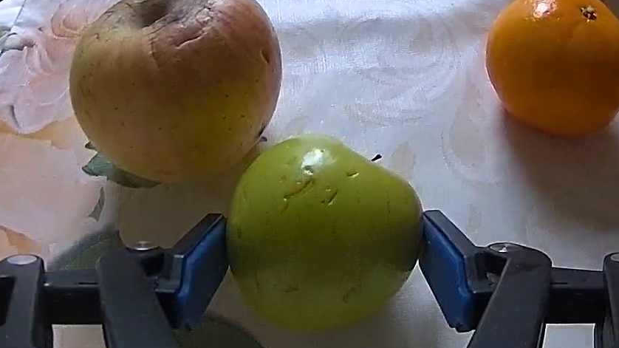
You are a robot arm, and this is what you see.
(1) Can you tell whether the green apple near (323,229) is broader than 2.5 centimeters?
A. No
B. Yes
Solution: B
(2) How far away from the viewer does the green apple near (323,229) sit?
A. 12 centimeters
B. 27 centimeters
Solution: A
